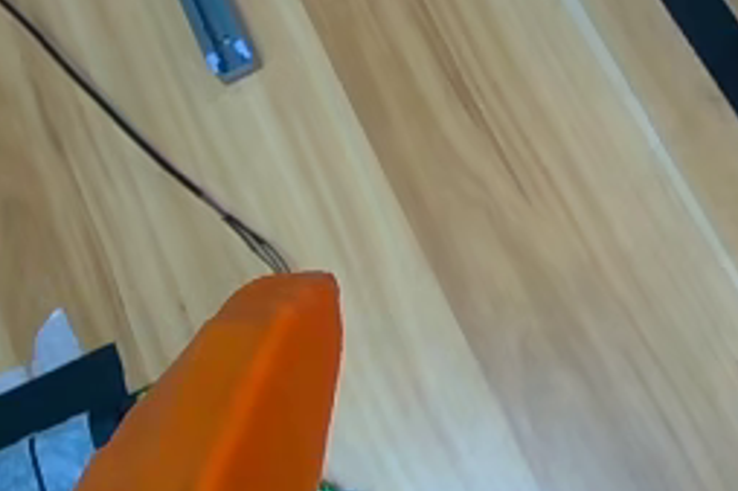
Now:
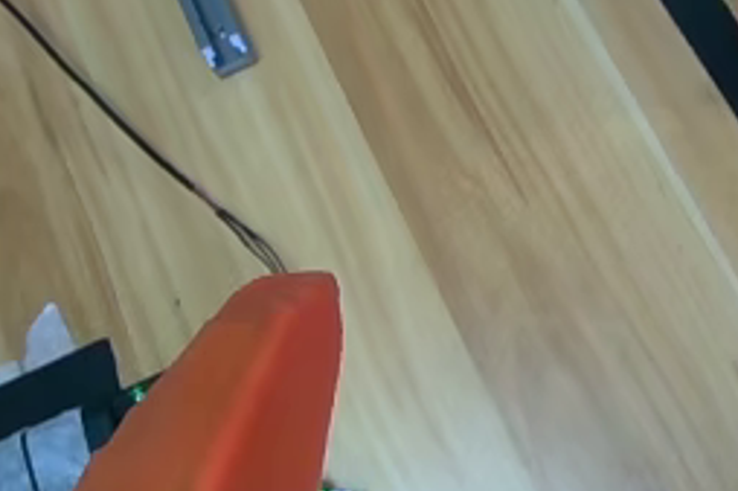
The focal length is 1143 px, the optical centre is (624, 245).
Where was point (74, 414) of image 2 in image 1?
[81, 419]
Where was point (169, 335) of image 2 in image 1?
[175, 339]
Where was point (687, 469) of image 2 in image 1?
[691, 469]
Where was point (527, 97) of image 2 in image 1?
[530, 100]
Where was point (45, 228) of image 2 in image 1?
[51, 234]
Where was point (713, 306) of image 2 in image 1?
[716, 307]
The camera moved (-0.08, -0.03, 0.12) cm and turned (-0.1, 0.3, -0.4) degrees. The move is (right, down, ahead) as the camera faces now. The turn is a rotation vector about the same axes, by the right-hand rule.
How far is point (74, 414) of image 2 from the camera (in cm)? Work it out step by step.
Match in image 1: (81, 419)
Lens distortion: small
With the camera's turn undone = (81, 419) rotated by (0.1, -0.3, 0.4) degrees = (73, 414)
Parallax in x = 73 - 74 = -1 px, too small to triangulate
Estimated depth ≈ 37.0 cm
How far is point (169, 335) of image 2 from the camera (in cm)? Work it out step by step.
Match in image 1: (175, 339)
Lens distortion: small
With the camera's turn undone = (175, 339) rotated by (0.1, -0.3, 0.4) degrees = (168, 334)
Parallax in x = 168 - 169 = -1 px, too small to triangulate
Estimated depth ≈ 38.8 cm
